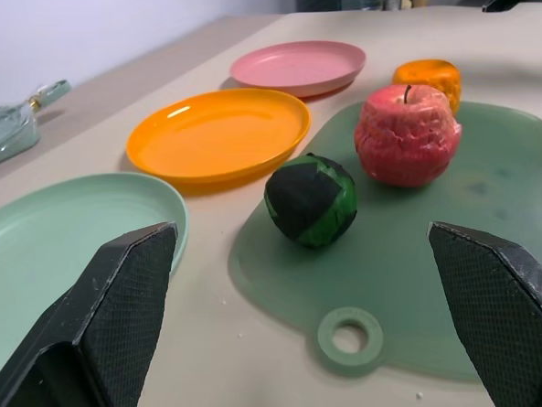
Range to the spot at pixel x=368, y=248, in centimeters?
23.9cm
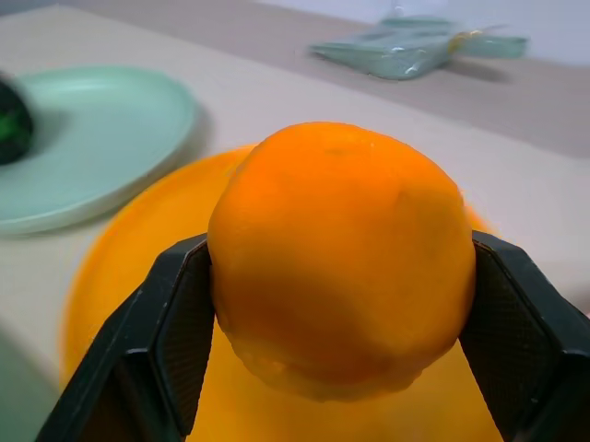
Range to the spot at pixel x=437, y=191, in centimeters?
7.4cm
